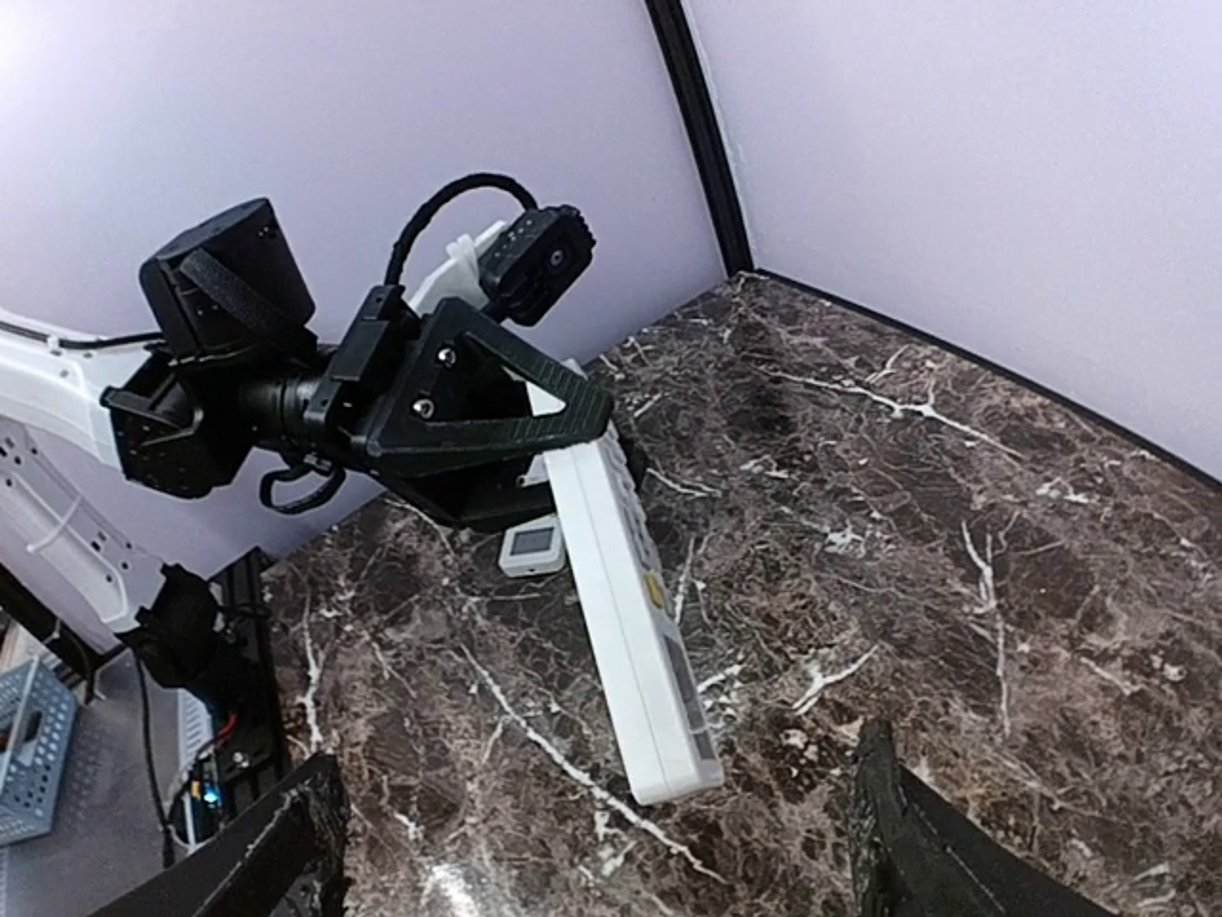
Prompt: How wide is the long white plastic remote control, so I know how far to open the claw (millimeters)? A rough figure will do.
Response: 25 millimeters.

